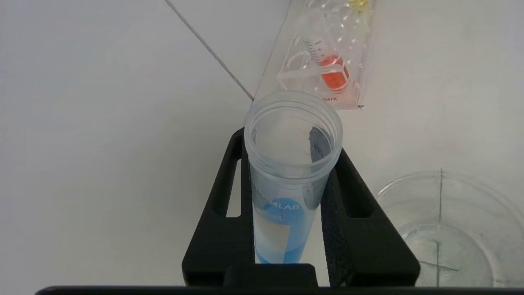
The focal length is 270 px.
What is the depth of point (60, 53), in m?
0.238
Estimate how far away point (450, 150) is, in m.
0.266
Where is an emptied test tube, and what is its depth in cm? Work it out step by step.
Pixel: (313, 30)
Opposite edges: (311, 57), (335, 47)
Size in the image = sqrt((335 - 311)^2 + (57 - 47)^2) = 26 px
True size ≈ 2.8 cm
Distance = focal length * true size / size in the image = 270 * 2.8 / 26 = 29.1 cm
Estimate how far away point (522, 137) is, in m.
0.239
